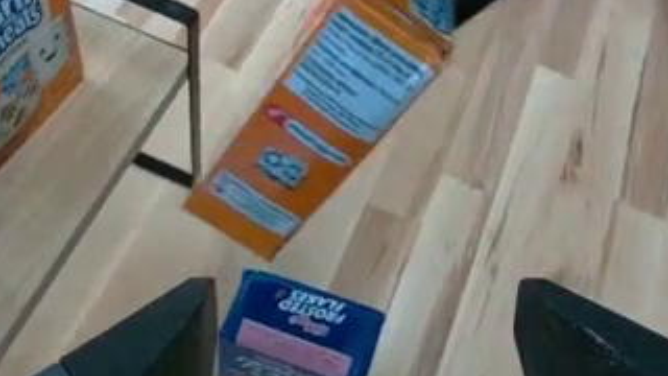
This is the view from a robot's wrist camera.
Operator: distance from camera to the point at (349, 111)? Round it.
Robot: 22cm
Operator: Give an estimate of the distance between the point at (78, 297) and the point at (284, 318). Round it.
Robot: 18cm
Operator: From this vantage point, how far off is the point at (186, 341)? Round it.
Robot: 9cm
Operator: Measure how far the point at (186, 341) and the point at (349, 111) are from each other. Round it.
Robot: 15cm
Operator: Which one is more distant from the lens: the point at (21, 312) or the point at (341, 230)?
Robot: the point at (341, 230)
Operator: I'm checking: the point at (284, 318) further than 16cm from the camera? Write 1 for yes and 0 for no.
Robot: 1
